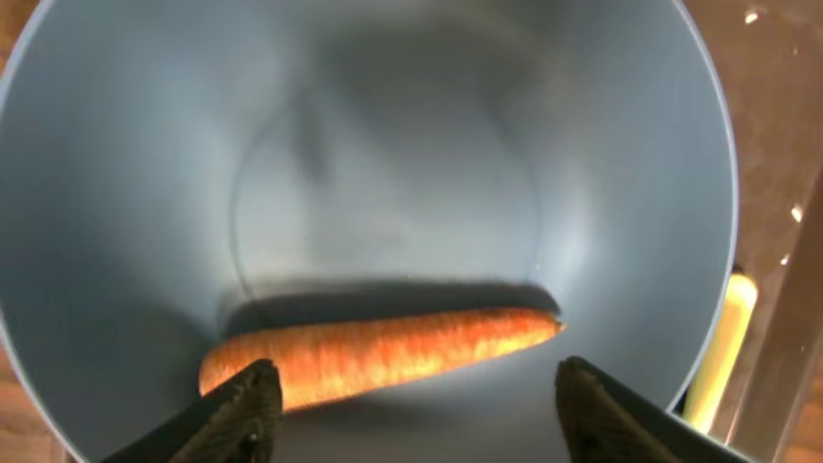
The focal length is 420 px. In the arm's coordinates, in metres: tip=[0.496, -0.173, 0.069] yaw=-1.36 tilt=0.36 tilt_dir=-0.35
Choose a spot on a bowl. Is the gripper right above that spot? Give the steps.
Bowl: pixel (289, 161)
Going straight down, the gripper lands at: (377, 289)
Offset right in the picture ≈ -0.031 m
Offset up in the picture ≈ 0.048 m
Picture right, in the arm's axes = (cos(yaw), sin(yaw)) = (cos(-1.36), sin(-1.36)) = (0.209, -0.978)
Picture up, in the arm's axes = (-sin(yaw), cos(yaw)) = (0.978, 0.209)
Move = offset right × picture right + offset up × picture up = -0.031 × (0.209, -0.978) + 0.048 × (0.978, 0.209) = (0.040, 0.040) m
Goal = tip + move = (0.496, -0.173) + (0.040, 0.040) = (0.536, -0.133) m
Length of the move = √(0.040² + 0.040²) = 0.057 m
Lined up (within 0.02 m)? 0.057 ≥ 0.02, so no
